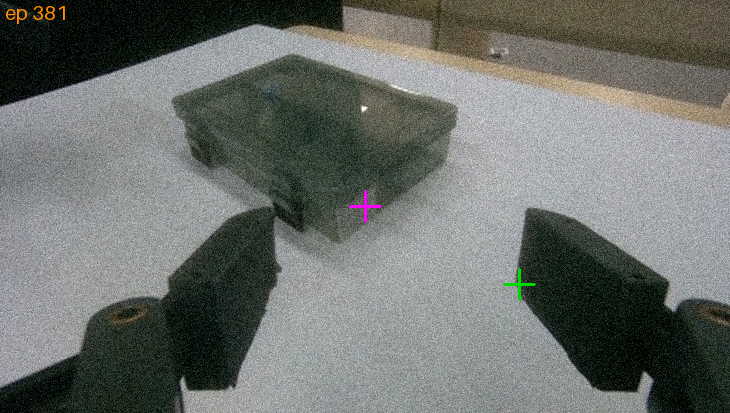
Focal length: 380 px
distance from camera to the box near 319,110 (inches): 11.9
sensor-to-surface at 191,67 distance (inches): 19.1
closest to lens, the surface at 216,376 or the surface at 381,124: surface at 216,376
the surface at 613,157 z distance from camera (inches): 11.8
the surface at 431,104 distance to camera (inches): 11.3
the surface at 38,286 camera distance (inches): 8.9
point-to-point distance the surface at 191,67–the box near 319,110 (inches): 11.1
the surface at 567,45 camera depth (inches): 91.1
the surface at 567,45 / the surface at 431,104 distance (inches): 99.8
